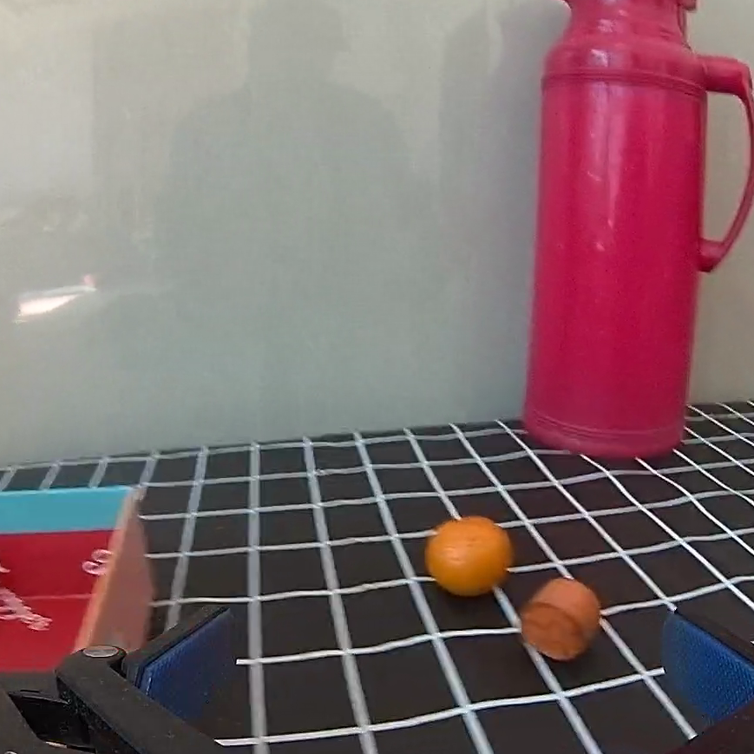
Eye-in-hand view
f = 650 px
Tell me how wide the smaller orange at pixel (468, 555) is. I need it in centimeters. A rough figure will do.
4
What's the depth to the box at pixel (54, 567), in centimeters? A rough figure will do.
27
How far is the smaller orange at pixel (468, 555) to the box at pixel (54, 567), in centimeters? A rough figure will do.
20
